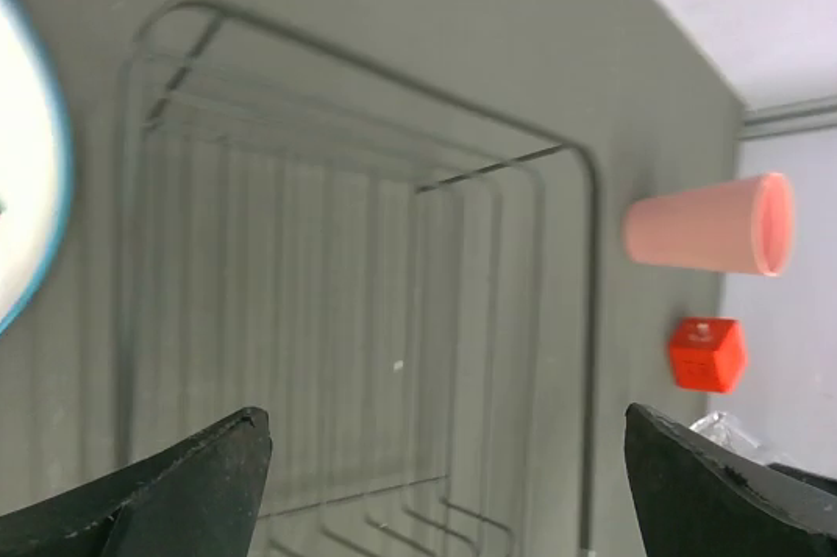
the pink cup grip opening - 71 mm
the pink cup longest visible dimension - 145 mm
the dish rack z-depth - 361 mm
